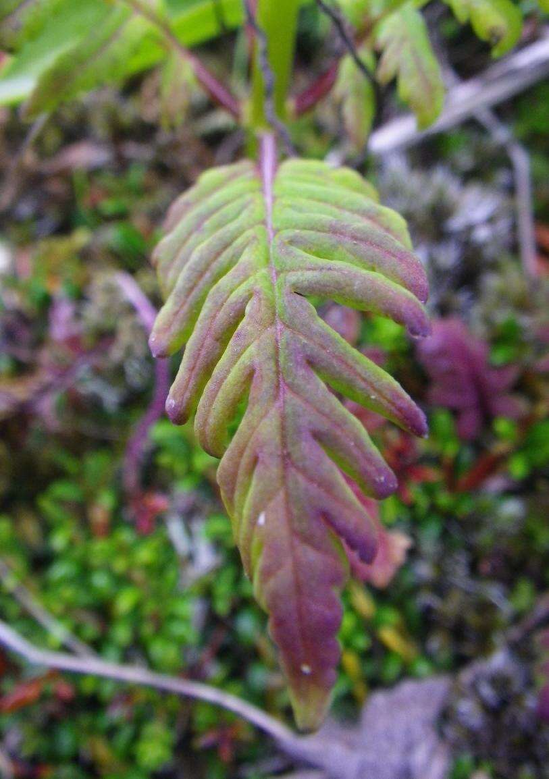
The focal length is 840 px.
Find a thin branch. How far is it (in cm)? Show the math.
Position in the image: (157, 393)
Opposite edges: (134, 279), (136, 497)
Apparent size = √((136 - 134)² + (497 - 279)²) = 218 px
Real size ≈ 3.5 cm
Depth = focal length × real size / apparent size = 840 × 3.5 / 218 = 13.5 cm
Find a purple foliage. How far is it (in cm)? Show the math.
Position in the image: (466, 378)
Opposite edges: (433, 323), (492, 416)
Apparent size = √((492 - 433)² + (416 - 323)²) = 110 px
Real size ≈ 1.7 cm
Depth = focal length × real size / apparent size = 840 × 1.7 / 110 = 13.0 cm
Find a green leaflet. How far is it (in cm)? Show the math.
Position in the image: (285, 379)
Opposite edges: (267, 136), (314, 724)
Apparent size = √((314 - 267)² + (724 - 136)²) = 590 px
Real size ≈ 5.9 cm
Depth = focal length × real size / apparent size = 840 × 5.9 / 590 = 8.4 cm
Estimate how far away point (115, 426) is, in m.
0.14
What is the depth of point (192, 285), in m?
0.09
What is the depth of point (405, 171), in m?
0.15
